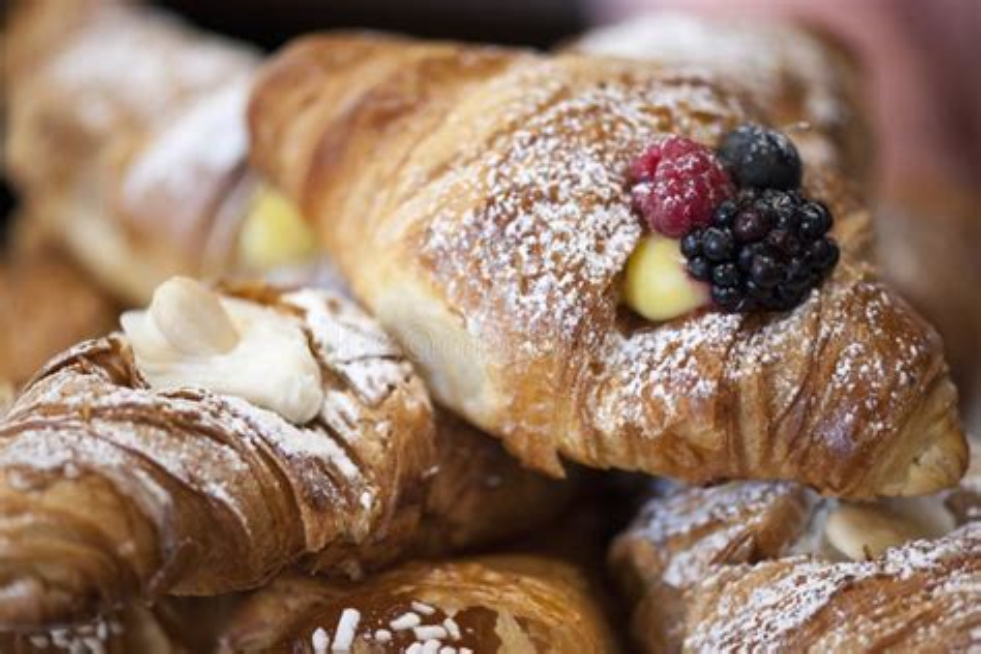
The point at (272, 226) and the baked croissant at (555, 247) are 11 centimetres apart.
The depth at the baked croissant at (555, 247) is 34 centimetres.
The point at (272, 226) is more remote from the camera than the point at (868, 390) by 11 centimetres.
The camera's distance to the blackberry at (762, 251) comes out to 33 centimetres.
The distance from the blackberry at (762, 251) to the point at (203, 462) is 9 centimetres.
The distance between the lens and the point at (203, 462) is 30 centimetres.
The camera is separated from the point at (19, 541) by 29 centimetres.
